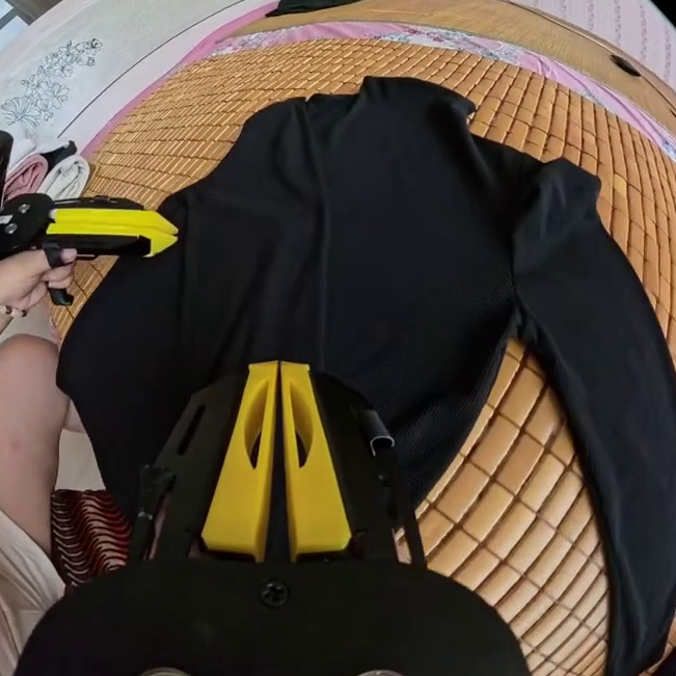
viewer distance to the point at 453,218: 23.9 cm.
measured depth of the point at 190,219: 28.9 cm.
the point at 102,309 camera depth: 27.9 cm.
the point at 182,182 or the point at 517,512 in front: The point at 517,512.
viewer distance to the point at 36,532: 18.7 cm.
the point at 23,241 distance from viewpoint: 15.1 cm.
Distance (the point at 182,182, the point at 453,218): 35.2 cm.
